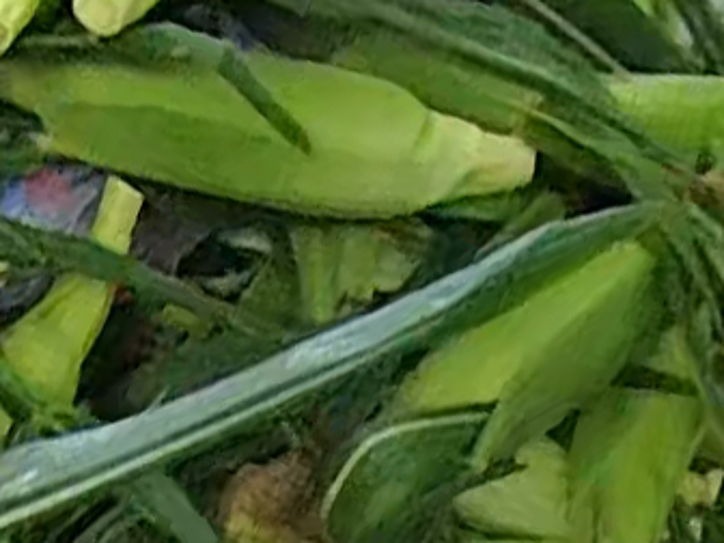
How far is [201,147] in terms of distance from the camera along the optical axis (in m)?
0.542

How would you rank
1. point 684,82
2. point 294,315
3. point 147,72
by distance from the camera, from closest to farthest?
1. point 147,72
2. point 294,315
3. point 684,82

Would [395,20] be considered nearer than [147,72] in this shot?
No

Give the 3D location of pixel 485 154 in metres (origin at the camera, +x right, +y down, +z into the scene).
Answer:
(0.058, -0.055, 0.610)

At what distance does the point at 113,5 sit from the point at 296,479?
0.651ft

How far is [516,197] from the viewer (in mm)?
613

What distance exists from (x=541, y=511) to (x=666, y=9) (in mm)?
274

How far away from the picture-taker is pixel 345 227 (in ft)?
1.955

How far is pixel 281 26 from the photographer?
64.2cm

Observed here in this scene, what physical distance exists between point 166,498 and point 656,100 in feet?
1.035

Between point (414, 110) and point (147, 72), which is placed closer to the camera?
point (147, 72)

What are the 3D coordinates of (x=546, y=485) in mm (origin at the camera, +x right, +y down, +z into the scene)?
(83, 97, 585)

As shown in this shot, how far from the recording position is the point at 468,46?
24.13 inches

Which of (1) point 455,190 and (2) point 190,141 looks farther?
(1) point 455,190

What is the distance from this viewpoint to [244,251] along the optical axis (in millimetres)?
608

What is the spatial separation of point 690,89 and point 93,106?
28.9 centimetres

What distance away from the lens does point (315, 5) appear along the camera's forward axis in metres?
0.618

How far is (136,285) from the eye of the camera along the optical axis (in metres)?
0.526

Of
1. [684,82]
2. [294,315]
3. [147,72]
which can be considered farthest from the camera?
[684,82]

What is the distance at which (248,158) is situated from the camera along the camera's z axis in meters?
0.550

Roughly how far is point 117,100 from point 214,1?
5.55 inches

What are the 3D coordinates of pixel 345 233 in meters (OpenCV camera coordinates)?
(-0.008, -0.017, 0.598)

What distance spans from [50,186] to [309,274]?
12.6cm
